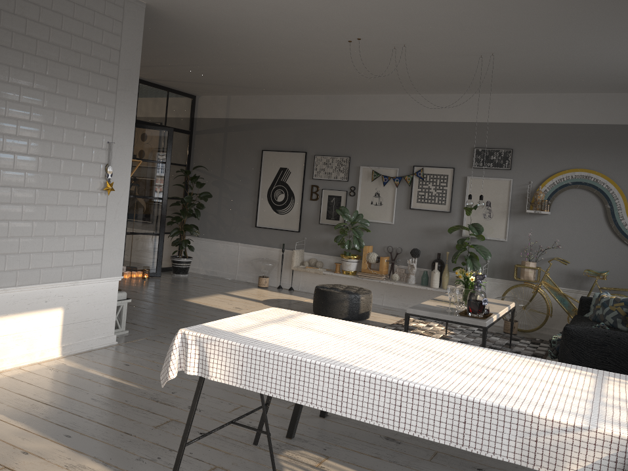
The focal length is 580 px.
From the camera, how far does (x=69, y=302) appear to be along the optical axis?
471cm

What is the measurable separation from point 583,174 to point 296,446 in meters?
5.29

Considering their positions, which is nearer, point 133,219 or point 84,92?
point 84,92

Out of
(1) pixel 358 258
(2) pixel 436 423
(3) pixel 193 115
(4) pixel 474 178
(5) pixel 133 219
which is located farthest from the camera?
(3) pixel 193 115

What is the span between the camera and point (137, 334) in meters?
5.54

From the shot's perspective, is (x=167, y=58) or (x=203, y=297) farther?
(x=203, y=297)

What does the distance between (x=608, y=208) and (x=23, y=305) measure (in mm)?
6246

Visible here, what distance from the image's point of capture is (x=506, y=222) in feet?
24.4

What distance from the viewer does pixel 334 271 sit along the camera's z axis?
839cm

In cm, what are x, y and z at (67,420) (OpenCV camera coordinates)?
(-144, 108, 349)

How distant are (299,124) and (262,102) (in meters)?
0.80

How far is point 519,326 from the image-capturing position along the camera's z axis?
741 cm

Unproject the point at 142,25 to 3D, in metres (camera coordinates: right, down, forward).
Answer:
(-1.50, -1.84, 4.98)

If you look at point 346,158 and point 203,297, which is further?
point 346,158

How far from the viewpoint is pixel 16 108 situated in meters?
4.07

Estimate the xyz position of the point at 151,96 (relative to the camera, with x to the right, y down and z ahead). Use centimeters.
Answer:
(-254, -216, 896)

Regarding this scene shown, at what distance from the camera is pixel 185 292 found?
7.97 m

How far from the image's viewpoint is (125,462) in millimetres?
3036

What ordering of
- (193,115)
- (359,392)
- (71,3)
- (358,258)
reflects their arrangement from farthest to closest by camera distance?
(193,115) → (358,258) → (71,3) → (359,392)

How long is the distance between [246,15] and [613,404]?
4.27 meters

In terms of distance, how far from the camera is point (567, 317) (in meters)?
7.15

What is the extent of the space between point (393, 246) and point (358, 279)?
72cm

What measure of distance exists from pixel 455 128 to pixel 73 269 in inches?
205
